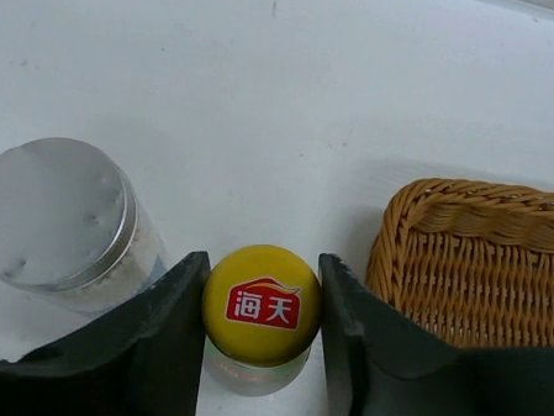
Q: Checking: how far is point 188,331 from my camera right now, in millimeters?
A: Approximately 110 millimeters.
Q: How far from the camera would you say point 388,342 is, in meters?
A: 0.079 meters or so.
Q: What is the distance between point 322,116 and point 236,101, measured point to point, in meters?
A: I get 0.066 meters.
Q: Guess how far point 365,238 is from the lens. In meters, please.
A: Somewhere near 0.335 meters.
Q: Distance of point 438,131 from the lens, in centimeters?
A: Looks like 36.9 centimeters.
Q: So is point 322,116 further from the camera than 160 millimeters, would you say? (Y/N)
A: Y
